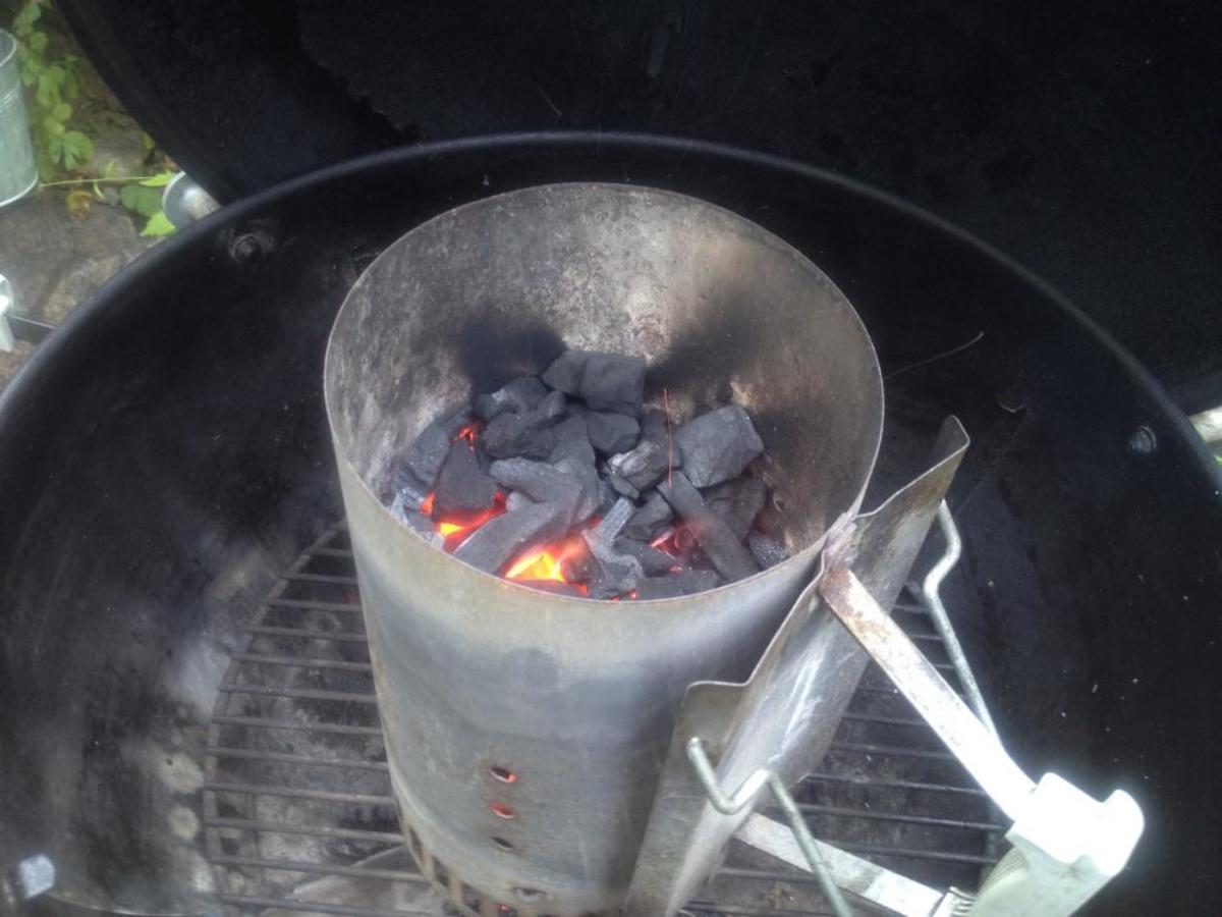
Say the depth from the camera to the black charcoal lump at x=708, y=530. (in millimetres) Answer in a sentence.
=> In this image, the depth of the black charcoal lump at x=708, y=530 is roughly 598 mm.
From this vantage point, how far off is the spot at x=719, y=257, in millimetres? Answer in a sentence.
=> Measured from the camera, the spot at x=719, y=257 is 590 mm away.
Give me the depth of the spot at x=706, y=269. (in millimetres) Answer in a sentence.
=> Measured from the camera, the spot at x=706, y=269 is 598 mm away.
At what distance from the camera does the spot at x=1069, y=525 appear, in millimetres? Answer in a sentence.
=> The spot at x=1069, y=525 is at a depth of 660 mm.
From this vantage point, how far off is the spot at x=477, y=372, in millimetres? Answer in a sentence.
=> Seen from the camera, the spot at x=477, y=372 lies at a depth of 639 mm.
